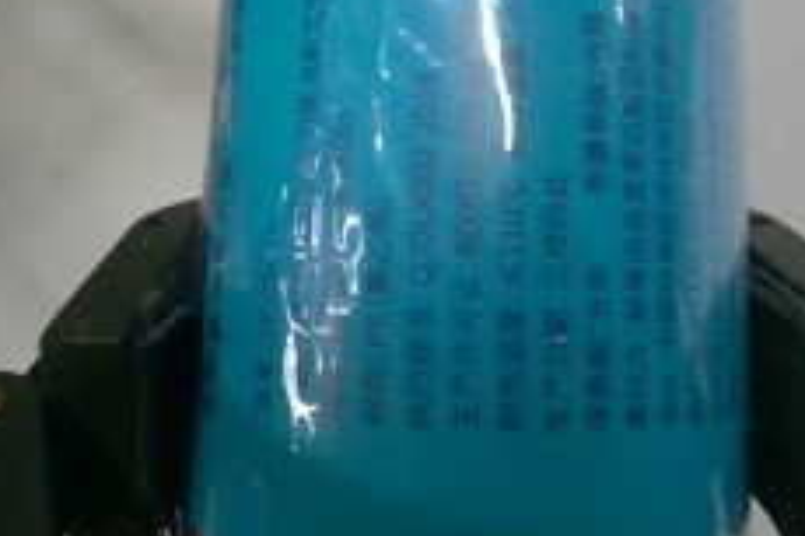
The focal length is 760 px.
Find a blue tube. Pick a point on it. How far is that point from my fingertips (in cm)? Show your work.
Where the fingertips would meet: pixel (443, 250), depth ≈ 11.2 cm
Blue tube: pixel (470, 467), depth ≈ 6.2 cm
Ahead = object depth − fingertip depth = 6.2 − 11.2 = -5.0 cm
Right of the fingertips ≈ -0.2 cm
Down from the fingertips ≈ 1.5 cm
Straight-line distance = √(ahead² + right² + down²) = √((-5.0)² + (-0.2)² + 1.5²) = 5.2 cm
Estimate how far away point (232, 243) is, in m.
0.071
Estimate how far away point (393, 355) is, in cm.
6.3
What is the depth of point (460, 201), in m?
0.063
